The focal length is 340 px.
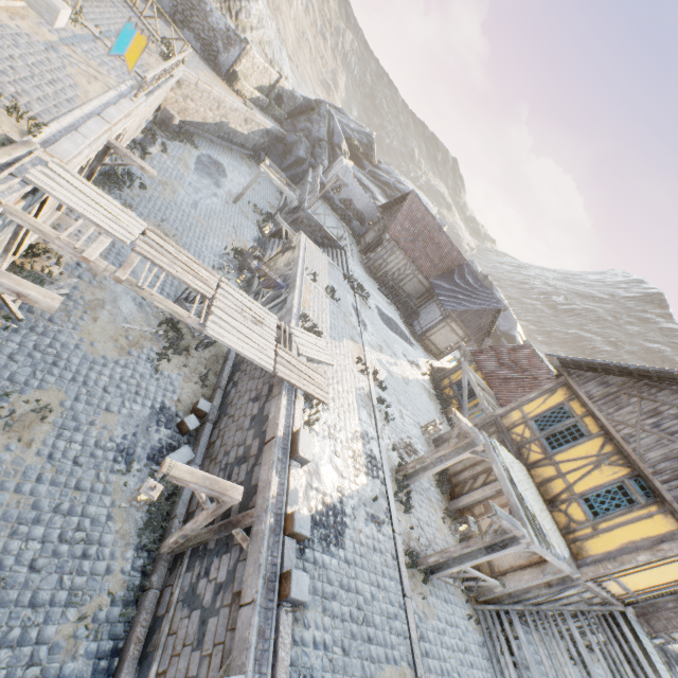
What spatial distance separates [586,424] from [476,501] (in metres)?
4.62

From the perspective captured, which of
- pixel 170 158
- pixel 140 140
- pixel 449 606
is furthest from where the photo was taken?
pixel 170 158

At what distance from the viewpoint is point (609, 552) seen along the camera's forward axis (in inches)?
364

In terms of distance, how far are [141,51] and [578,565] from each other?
47.4 ft

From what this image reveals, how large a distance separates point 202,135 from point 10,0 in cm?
1611

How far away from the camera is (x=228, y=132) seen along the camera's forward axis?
27.0 meters

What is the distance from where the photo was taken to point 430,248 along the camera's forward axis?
86.9ft

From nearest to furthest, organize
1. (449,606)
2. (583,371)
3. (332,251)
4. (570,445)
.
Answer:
(449,606) < (570,445) < (583,371) < (332,251)

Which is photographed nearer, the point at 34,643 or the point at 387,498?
the point at 34,643

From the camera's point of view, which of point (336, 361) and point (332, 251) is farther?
point (332, 251)

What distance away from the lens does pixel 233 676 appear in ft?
14.8

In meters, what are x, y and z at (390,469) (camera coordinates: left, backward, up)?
(-1.67, -11.03, -4.26)

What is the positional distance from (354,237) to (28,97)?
2270cm

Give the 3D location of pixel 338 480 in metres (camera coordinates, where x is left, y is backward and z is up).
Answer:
(0.01, -8.72, -3.64)

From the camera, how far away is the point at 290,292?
1359 centimetres

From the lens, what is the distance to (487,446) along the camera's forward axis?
33.0 feet

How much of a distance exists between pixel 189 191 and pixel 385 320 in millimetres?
13465

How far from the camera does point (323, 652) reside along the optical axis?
5770 mm

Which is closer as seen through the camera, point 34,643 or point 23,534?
point 34,643

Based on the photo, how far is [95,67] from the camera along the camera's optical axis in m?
11.8

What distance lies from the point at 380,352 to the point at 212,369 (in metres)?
8.29

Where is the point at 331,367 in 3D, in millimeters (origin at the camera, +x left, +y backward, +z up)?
(283, -12070, -1000)

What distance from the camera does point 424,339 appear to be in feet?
81.9
